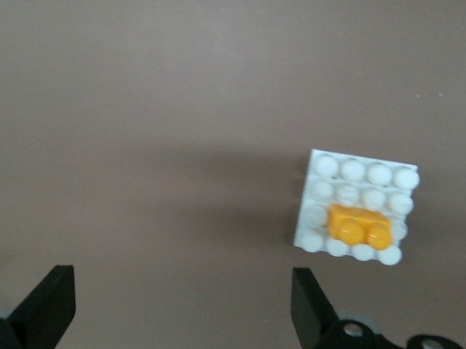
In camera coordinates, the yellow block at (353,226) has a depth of 41.3 centimeters.
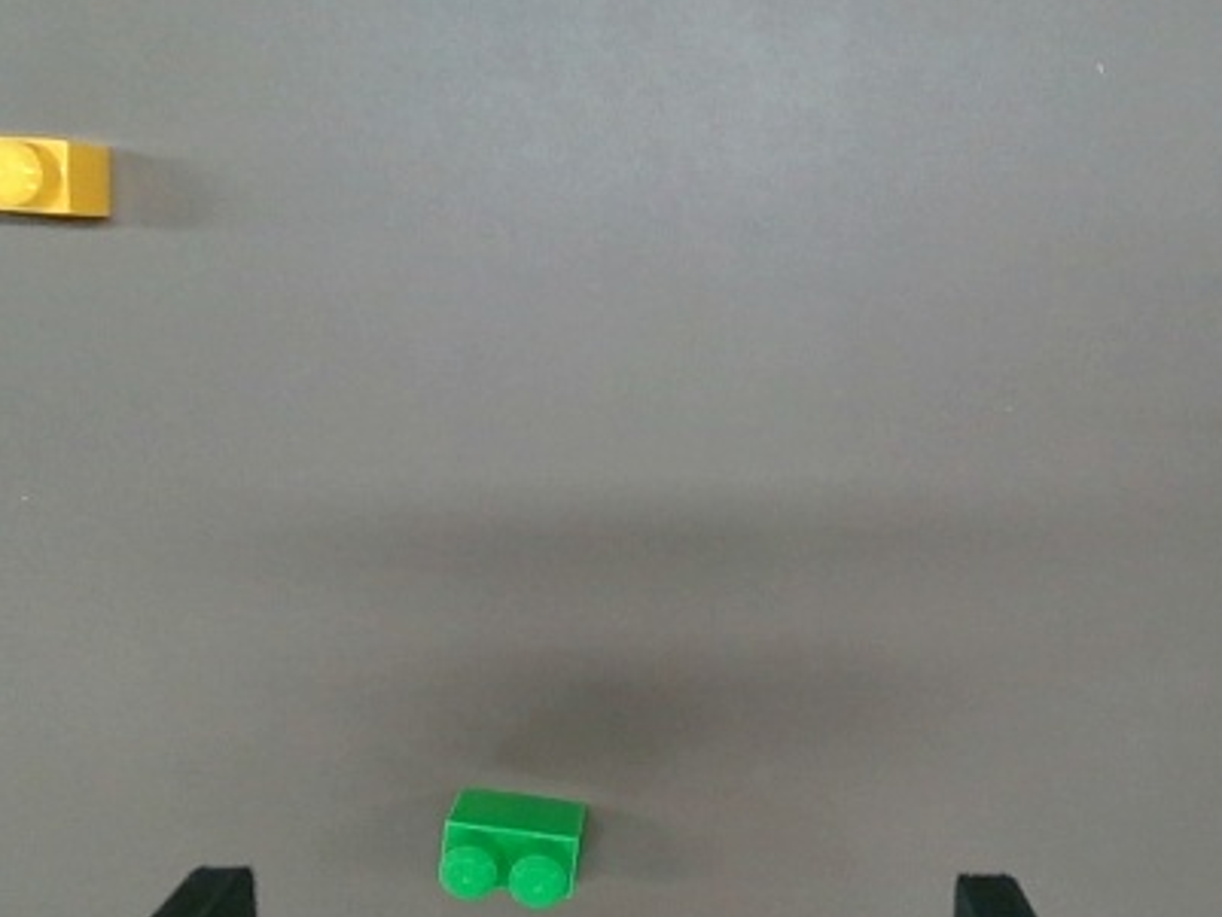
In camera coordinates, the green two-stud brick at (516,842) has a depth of 54.0 centimeters.
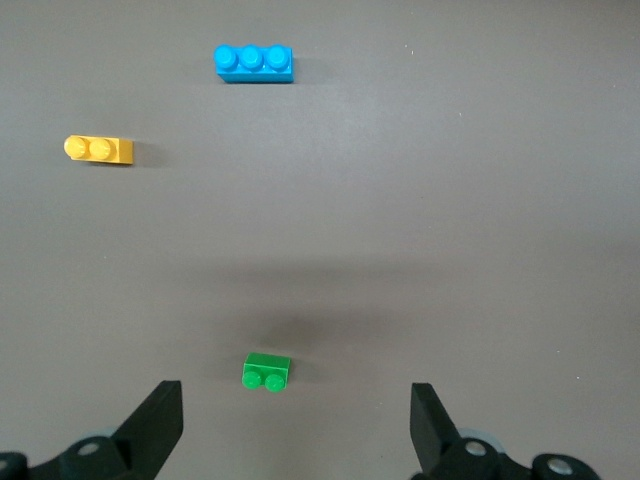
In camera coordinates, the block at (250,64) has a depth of 46.5 centimeters.
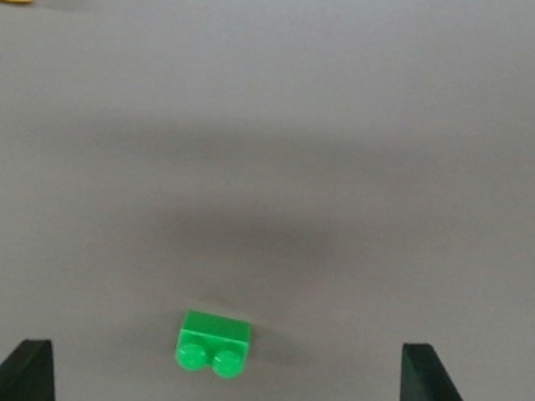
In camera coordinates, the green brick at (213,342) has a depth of 52.5 centimeters.
